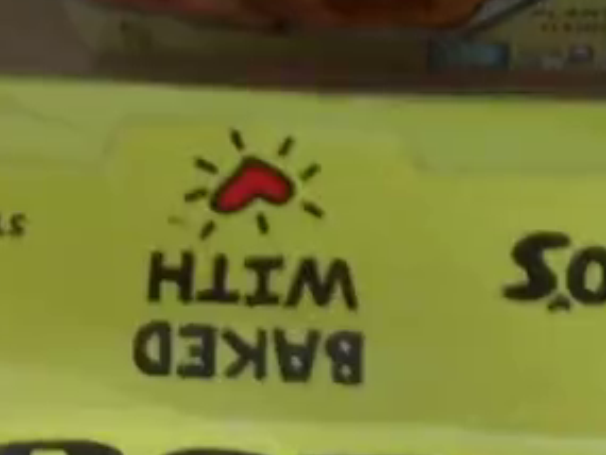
proximity winner the surface at x=596, y=434 vs the surface at x=309, y=9: The surface at x=596, y=434.
distance camera to the surface at x=539, y=445: 15.8 centimetres.
depth at the surface at x=500, y=381: 15.7 centimetres.
distance camera to the surface at x=164, y=192: 16.5 centimetres.
estimated depth of the surface at x=279, y=77: 32.2 centimetres.
the surface at x=213, y=413 z distance from camera: 15.9 centimetres.
distance from the surface at x=539, y=445 to the surface at x=213, y=413: 4.0 centimetres.
